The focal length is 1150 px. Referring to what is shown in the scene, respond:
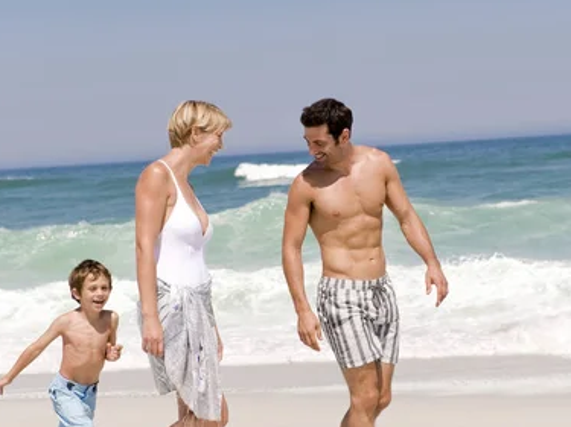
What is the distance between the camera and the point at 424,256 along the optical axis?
504cm

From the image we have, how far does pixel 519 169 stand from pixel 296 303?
103 feet

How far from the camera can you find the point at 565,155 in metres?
40.3

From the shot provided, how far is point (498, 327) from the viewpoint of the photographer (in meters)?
10.7

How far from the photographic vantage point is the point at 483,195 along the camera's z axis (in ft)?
88.2

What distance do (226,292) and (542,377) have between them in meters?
5.68

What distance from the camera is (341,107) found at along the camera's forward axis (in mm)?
4863

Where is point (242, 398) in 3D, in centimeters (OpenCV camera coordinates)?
(-30, 129, 800)

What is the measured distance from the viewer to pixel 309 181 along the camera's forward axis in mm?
4976

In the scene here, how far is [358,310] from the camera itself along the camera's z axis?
4831 millimetres

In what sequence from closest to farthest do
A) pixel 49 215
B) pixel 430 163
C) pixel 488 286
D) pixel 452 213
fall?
pixel 488 286, pixel 452 213, pixel 49 215, pixel 430 163

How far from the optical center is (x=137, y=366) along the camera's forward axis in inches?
390

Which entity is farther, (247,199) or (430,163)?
(430,163)

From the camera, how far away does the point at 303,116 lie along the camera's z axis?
487cm

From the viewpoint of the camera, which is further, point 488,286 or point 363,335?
point 488,286

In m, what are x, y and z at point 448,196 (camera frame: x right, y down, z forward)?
(3.93, -0.40, 27.72)

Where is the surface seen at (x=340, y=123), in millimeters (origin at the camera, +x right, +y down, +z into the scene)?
(231, -379, 4854)

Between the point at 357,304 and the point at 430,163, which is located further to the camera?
the point at 430,163

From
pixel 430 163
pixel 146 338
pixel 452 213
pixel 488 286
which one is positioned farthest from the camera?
pixel 430 163

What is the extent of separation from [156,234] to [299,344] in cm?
654

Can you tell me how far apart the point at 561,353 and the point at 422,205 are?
42.6 ft

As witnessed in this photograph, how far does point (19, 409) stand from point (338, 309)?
3.76 meters

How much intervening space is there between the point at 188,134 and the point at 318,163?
0.90 metres
